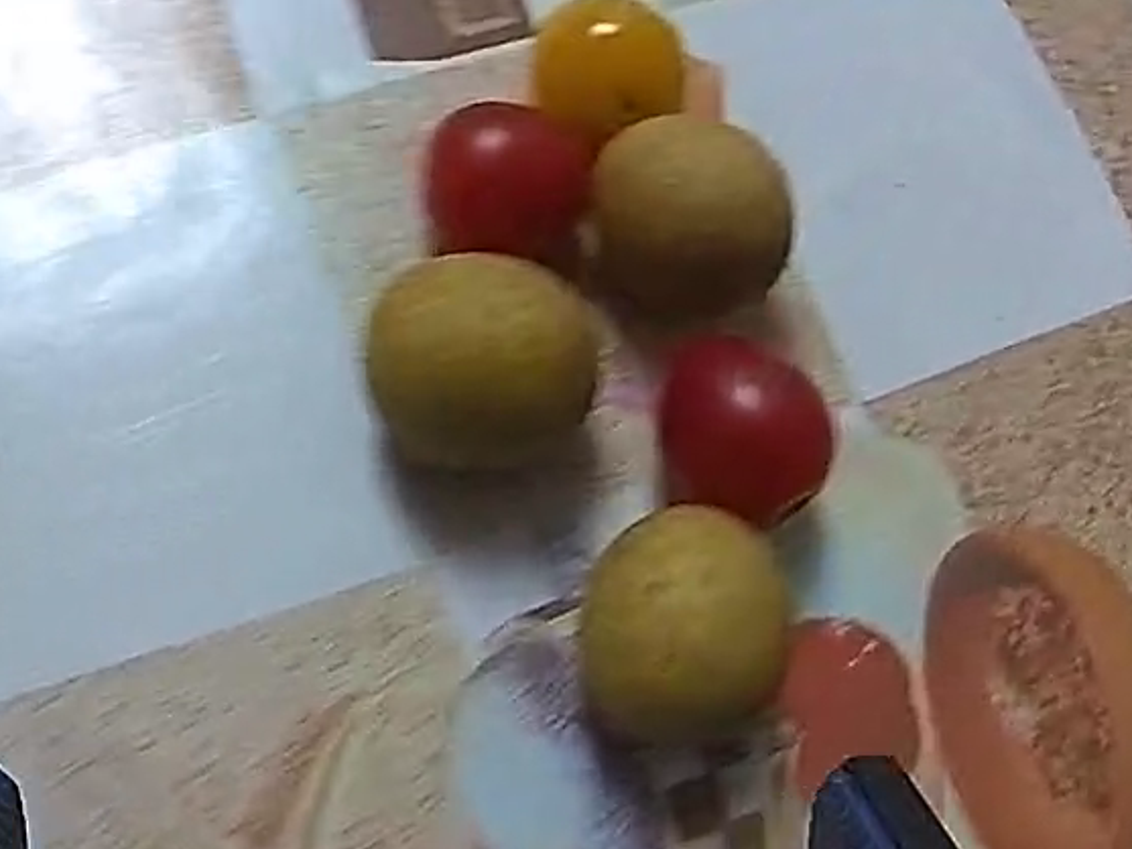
After swapping the rough tan round fruit seen at (476,338) with the red cherry tomato seen at (746,429), is the rough tan round fruit seen at (476,338) on the left or right side of the red cherry tomato seen at (746,429), as seen by the camera? Format: JSON
Answer:
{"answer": "right"}
If the red cherry tomato seen at (746,429) were stacked directly on top of the rough tan round fruit seen at (476,338), which way would the red cherry tomato seen at (746,429) have to shift sideways in the image: right or left? Format: JSON
Answer:
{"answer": "left"}
